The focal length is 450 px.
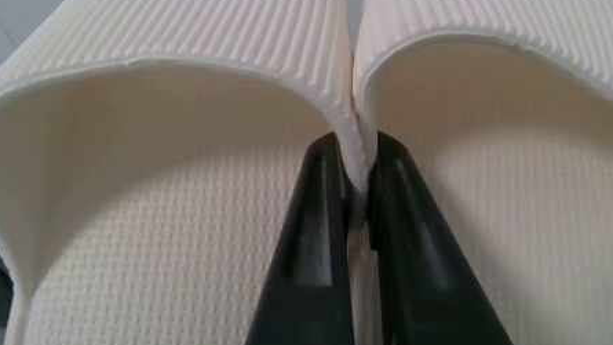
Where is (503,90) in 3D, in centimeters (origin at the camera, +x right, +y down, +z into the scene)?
(5.9, -2.5, 13.3)

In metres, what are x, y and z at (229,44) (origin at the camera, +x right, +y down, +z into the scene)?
(-0.018, -0.030, 0.107)

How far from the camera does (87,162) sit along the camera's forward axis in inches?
5.56

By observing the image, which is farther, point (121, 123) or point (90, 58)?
point (121, 123)

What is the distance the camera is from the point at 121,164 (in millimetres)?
142

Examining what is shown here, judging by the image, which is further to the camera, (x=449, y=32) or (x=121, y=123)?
(x=121, y=123)

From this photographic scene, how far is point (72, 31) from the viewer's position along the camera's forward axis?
0.11 metres

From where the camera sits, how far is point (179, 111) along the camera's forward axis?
0.475ft

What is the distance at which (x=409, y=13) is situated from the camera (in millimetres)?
113

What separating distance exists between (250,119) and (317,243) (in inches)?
2.60

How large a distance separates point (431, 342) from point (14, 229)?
0.11 metres

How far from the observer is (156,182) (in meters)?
0.14

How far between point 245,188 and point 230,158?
1.2 centimetres

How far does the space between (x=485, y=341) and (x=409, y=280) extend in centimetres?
1.6

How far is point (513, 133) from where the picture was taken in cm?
13.0

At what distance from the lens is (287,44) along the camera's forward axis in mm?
109

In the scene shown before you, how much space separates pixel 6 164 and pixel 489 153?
13.1 centimetres

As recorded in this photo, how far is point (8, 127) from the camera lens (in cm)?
11.5

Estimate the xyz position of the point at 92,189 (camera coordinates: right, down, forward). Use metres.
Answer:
(-0.065, 0.005, 0.139)
